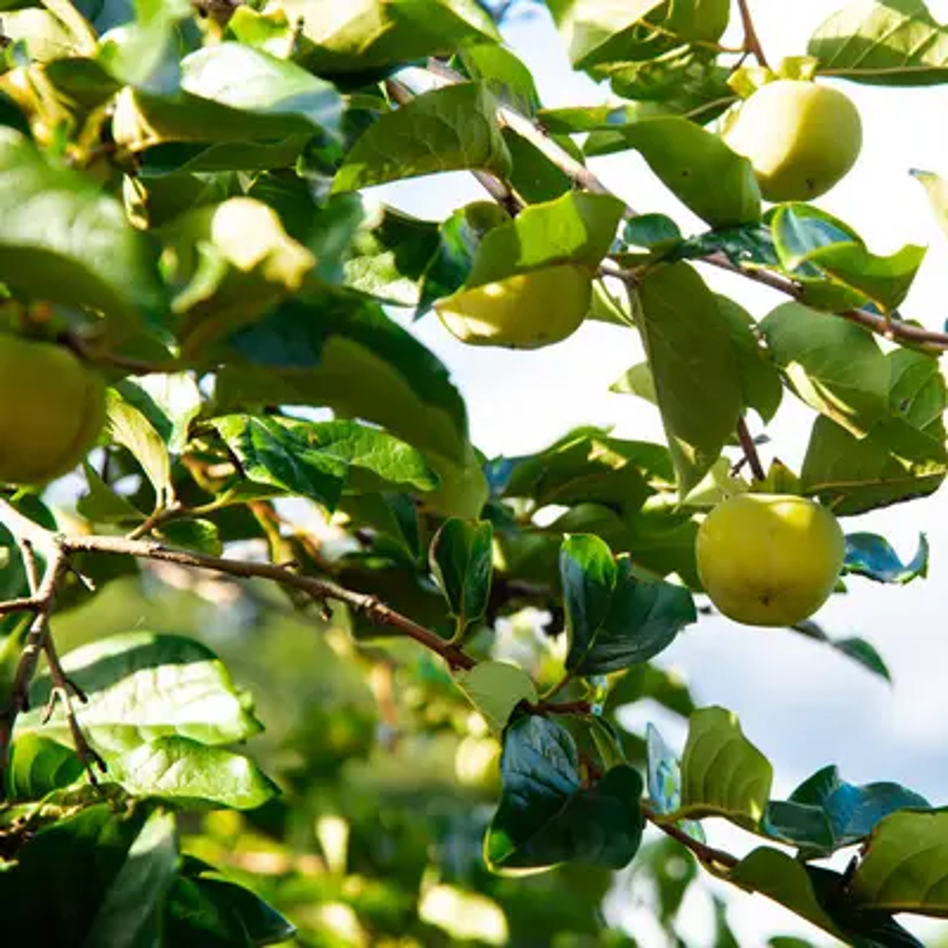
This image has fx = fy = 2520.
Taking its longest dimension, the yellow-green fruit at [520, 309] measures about 61 mm.
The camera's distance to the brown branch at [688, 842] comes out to 1105 mm.
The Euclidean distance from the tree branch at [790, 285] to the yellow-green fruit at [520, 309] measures 121 mm.
